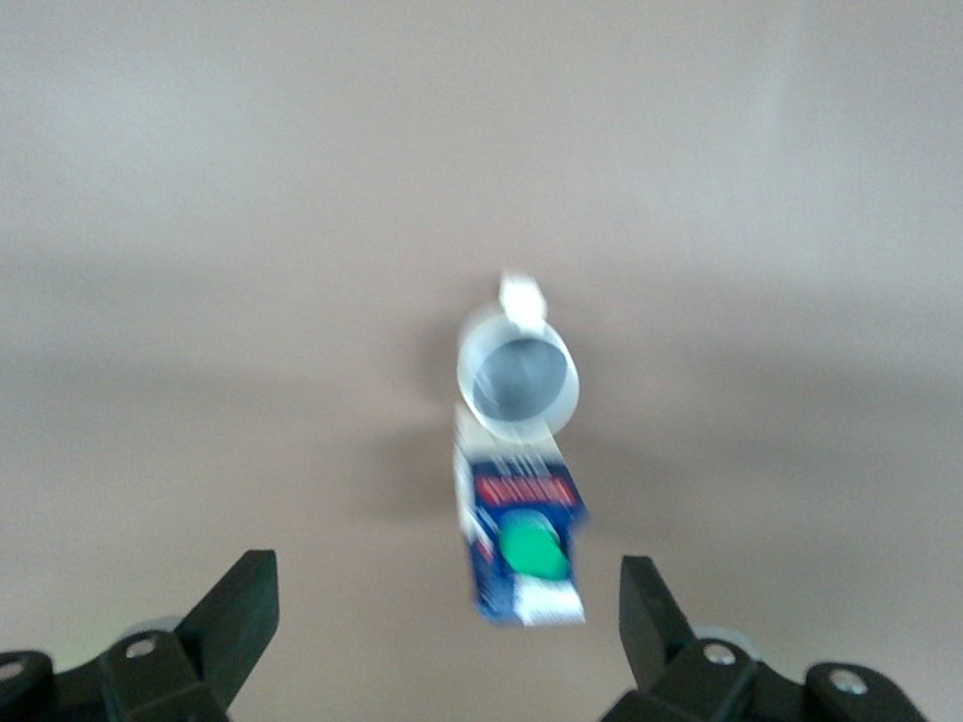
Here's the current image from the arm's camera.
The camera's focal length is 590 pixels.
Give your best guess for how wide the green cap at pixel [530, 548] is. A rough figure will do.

About 0.04m, judging by the image.

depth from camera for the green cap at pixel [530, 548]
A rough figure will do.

Roughly 0.33m.

